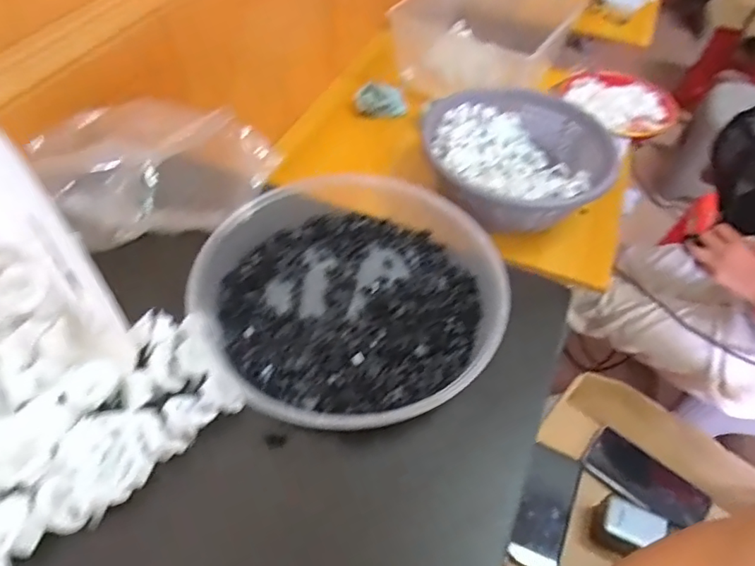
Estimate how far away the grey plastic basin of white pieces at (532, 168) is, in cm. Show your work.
Opposite edges: (423, 150), (619, 150)
Actual size parallel to the image plane ≈ 31.2 cm
Apparent size = 619 - 423 = 196 px
Focal length ≈ 540 px
Distance from the camera = focal length * actual size / apparent size = 540 * 31.2 / 196 = 86.0 cm
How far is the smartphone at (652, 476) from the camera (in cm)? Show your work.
Opposite edges: (592, 442), (703, 519)
Actual size parallel to the image plane ≈ 18.9 cm
Apparent size = sqrt((703 - 592)^2 + (519 - 442)^2) = 135 px
Distance from the camera = focal length * actual size / apparent size = 540 * 18.9 / 135 = 75.6 cm
